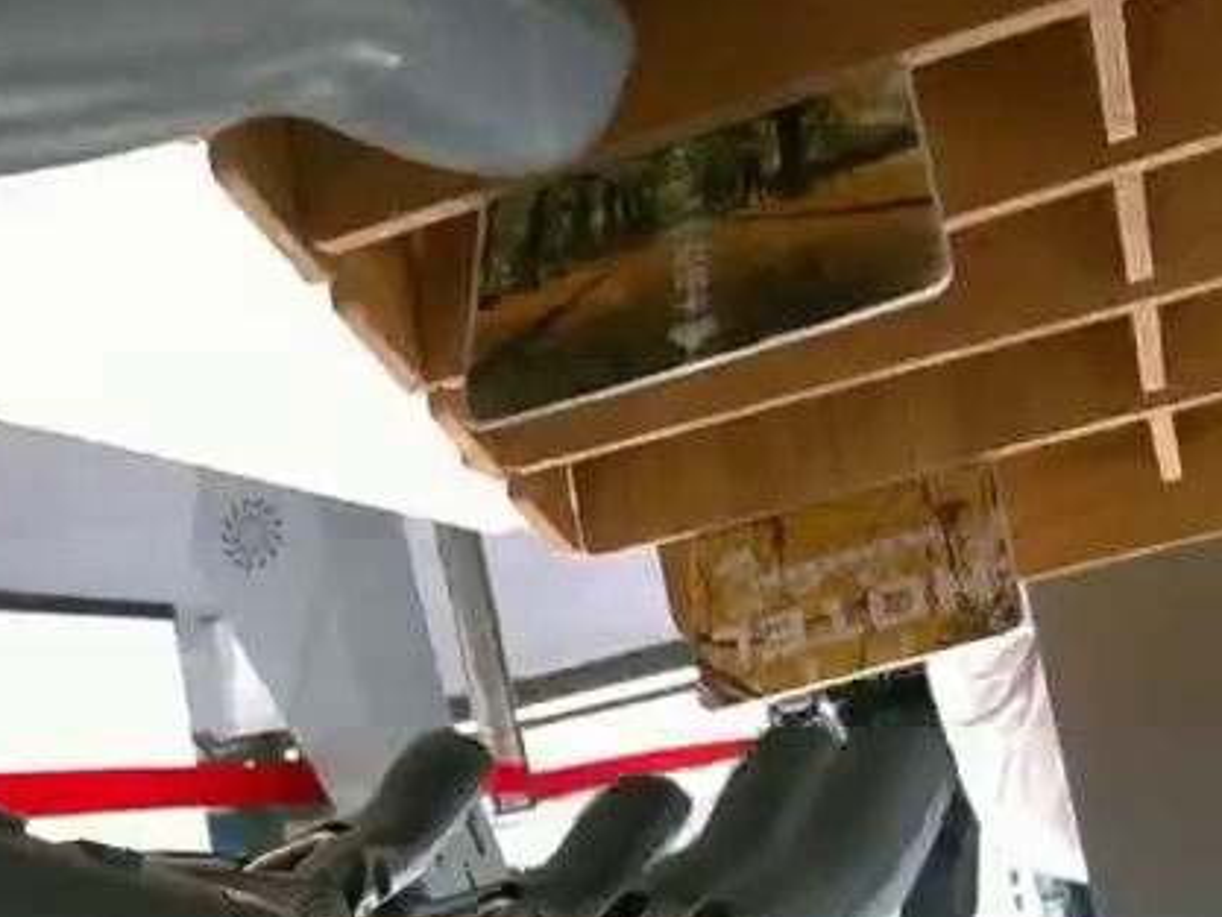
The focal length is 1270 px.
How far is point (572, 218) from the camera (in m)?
0.148
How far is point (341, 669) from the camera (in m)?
1.500
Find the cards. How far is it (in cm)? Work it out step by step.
Position in the image: (704, 238)
Endpoints: (471, 319), (933, 169)
Apparent span = √((933 − 471)² + (319 − 169)²) = 486 px
True span ≈ 5.3 cm
Distance from the camera = focal length × true span / apparent span = 1270 × 5.3 / 486 = 13.8 cm
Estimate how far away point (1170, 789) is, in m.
0.323
